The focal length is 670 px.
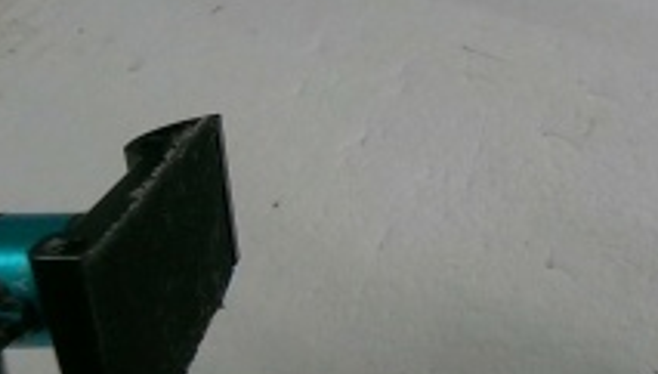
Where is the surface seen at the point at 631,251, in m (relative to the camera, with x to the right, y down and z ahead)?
(0.064, 0.014, 0.136)

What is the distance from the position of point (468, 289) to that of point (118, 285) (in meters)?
0.08

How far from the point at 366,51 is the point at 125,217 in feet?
0.42

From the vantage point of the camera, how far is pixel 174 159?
92 millimetres

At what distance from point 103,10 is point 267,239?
0.390ft

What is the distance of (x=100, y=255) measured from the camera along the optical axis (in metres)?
0.07

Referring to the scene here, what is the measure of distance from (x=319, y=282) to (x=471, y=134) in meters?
0.05

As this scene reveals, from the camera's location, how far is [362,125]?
0.577 feet

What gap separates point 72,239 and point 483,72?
5.22 inches

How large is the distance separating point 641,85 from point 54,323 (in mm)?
149

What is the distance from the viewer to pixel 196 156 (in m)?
0.10

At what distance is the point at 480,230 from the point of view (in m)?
0.15

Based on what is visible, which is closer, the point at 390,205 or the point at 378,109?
the point at 390,205

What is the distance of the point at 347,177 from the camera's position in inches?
6.50

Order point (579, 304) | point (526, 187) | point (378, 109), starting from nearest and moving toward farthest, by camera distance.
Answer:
1. point (579, 304)
2. point (526, 187)
3. point (378, 109)

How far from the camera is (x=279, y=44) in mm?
205

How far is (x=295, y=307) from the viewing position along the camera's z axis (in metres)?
0.14

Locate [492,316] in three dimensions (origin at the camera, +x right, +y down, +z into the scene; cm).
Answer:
(3.3, 2.6, 13.3)

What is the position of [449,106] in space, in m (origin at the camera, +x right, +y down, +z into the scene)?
(0.032, -0.021, 0.174)

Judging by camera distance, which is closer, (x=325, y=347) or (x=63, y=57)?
(x=325, y=347)

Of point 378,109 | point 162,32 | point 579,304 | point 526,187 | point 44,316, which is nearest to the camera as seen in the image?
point 44,316

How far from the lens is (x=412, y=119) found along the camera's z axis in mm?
174

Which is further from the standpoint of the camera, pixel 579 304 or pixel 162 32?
pixel 162 32
